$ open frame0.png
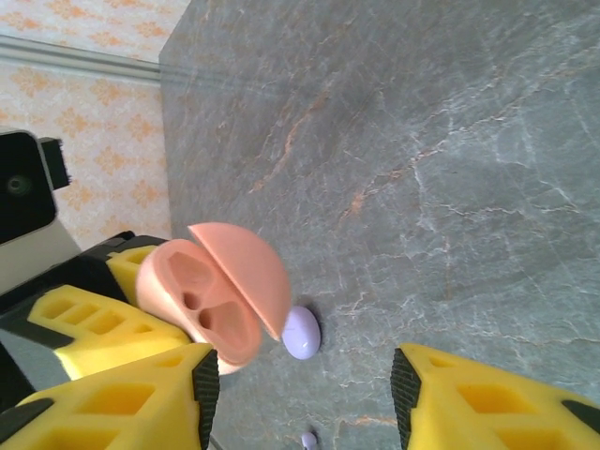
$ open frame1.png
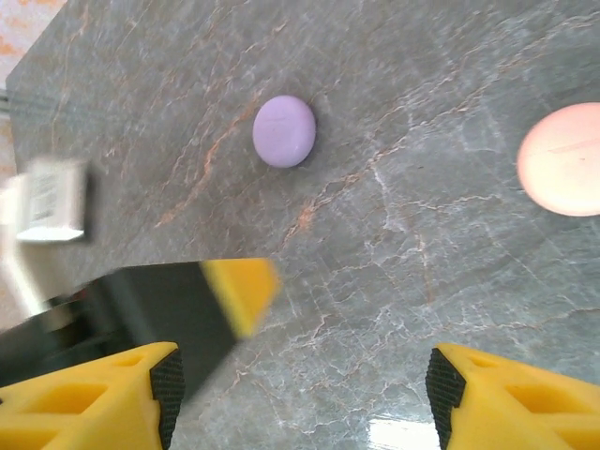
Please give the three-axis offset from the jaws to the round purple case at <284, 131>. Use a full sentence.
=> Measured from the fingertips in the gripper frame, the round purple case at <284, 131> lies 1.3 centimeters to the left, 1.9 centimeters up and 17.9 centimeters forward.
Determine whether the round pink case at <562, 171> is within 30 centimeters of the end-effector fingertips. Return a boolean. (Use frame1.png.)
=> True
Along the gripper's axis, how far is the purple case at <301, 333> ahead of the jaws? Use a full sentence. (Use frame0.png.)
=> Moving straight along its axis, the tool tip reaches the level of the purple case at <301, 333> after 18.8 centimeters.
